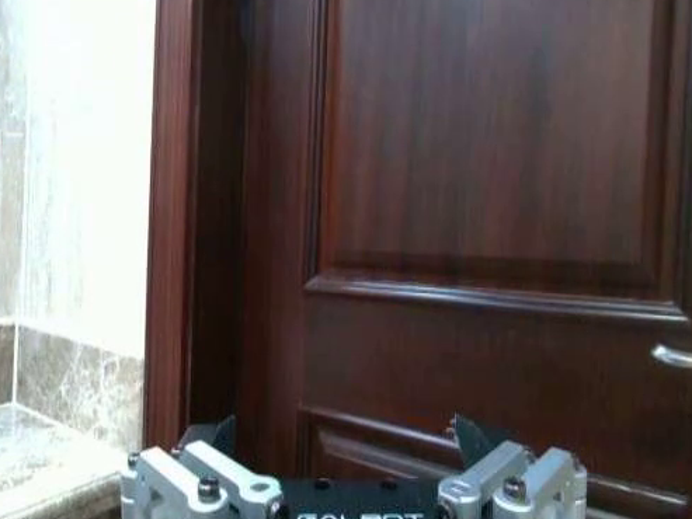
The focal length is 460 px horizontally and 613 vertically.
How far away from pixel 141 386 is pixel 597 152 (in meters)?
0.627

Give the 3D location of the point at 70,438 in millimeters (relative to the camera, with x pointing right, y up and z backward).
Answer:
(-434, -211, -687)

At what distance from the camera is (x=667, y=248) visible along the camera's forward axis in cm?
47.0

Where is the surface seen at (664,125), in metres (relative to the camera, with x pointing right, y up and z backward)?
(0.319, 0.100, -0.476)

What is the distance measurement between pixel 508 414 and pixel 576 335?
0.322 feet

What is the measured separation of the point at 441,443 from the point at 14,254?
2.649 ft

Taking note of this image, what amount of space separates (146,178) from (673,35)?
26.54 inches

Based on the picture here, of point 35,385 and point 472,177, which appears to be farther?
point 35,385

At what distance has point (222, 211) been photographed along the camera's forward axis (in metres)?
0.672

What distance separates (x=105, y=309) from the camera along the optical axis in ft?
2.355

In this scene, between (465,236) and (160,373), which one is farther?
(160,373)

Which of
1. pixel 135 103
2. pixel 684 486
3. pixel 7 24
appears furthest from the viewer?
pixel 7 24

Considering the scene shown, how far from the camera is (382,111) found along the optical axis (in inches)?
24.30

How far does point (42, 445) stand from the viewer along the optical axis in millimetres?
661

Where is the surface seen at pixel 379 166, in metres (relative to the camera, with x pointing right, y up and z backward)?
(0.044, 0.093, -0.616)

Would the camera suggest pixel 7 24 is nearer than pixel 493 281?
No

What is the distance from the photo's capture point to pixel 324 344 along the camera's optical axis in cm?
64.0

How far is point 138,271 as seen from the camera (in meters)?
0.688

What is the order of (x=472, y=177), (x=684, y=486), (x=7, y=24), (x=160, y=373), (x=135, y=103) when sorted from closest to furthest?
(x=684, y=486) < (x=472, y=177) < (x=160, y=373) < (x=135, y=103) < (x=7, y=24)

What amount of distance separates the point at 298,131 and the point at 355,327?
233 millimetres

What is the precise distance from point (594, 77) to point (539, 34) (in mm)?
71

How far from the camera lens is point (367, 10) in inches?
24.98

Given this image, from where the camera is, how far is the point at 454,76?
0.576 metres
